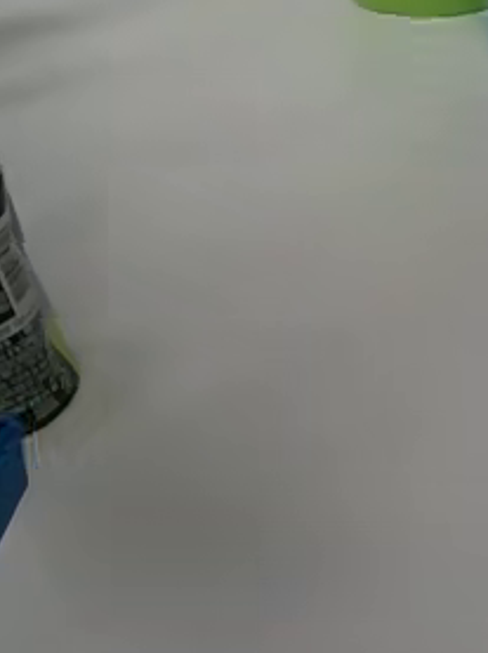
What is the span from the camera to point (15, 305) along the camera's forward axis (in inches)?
13.16

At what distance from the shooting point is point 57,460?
35.2 cm

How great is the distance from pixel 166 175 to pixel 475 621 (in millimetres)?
307

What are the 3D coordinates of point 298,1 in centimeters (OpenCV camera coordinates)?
(4.0, -24.8, 68.4)

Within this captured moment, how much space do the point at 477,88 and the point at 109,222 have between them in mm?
224

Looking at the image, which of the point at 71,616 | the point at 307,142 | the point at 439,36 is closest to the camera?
the point at 71,616

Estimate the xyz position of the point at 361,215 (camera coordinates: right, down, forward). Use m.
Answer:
(0.056, -0.053, 0.438)

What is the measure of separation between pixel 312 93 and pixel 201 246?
0.163 metres

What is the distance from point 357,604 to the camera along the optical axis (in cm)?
28.0

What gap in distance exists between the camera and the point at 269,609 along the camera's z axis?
286mm

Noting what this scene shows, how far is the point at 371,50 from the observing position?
1.924 ft

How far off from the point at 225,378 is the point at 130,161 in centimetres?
20.1

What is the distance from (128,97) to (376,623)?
410 mm

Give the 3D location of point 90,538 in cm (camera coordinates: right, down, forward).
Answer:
(-4.8, 6.7, 32.1)

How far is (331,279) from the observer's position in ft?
1.325

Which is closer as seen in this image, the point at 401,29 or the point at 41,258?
the point at 41,258

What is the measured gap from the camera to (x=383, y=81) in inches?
21.56

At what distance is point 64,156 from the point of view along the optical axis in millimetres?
545

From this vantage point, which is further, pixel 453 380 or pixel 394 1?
pixel 394 1

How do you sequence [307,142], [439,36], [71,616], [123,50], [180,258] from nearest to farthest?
1. [71,616]
2. [180,258]
3. [307,142]
4. [439,36]
5. [123,50]

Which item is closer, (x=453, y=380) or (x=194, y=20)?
(x=453, y=380)

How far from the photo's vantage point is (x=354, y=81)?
1.819ft

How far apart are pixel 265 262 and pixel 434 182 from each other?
0.318 ft
